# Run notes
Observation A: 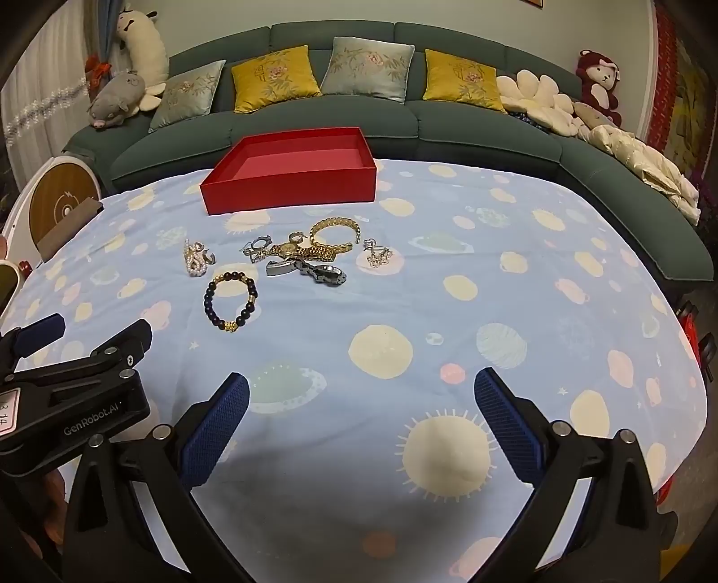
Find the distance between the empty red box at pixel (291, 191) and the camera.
33.6 cm
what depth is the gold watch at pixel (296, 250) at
28.3 cm
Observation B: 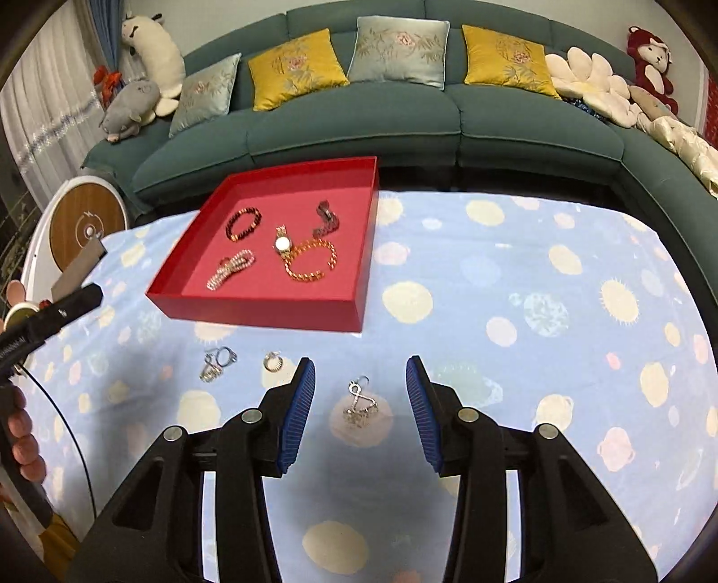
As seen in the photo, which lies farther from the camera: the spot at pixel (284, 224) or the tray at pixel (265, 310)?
the spot at pixel (284, 224)
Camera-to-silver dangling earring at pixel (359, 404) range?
19.9 cm
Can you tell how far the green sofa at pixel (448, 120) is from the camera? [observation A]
86.9 cm
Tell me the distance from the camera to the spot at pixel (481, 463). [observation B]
5.5 cm
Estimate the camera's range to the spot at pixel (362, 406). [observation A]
17.6 cm
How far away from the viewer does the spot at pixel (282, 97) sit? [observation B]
92.0 cm
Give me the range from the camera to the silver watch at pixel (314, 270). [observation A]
25.2 cm
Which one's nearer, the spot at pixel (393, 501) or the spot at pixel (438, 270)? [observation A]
the spot at pixel (393, 501)
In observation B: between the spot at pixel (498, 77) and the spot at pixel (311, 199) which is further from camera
the spot at pixel (498, 77)
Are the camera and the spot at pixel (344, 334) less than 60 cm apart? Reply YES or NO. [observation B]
YES
